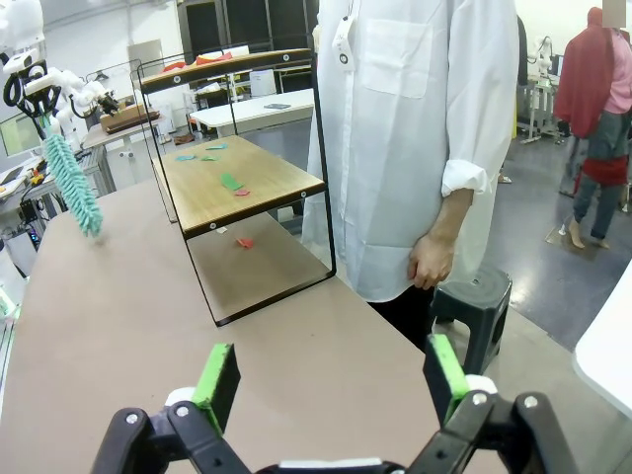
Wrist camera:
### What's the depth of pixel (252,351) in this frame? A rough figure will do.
About 45 centimeters.

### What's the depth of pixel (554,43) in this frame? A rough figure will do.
About 316 centimeters.

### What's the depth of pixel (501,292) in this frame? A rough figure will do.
About 108 centimeters.

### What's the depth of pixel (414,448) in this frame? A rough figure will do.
About 31 centimeters.

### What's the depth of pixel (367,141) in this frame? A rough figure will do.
About 63 centimeters.

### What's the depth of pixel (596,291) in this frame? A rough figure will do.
About 147 centimeters.

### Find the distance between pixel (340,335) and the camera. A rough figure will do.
About 46 centimeters.

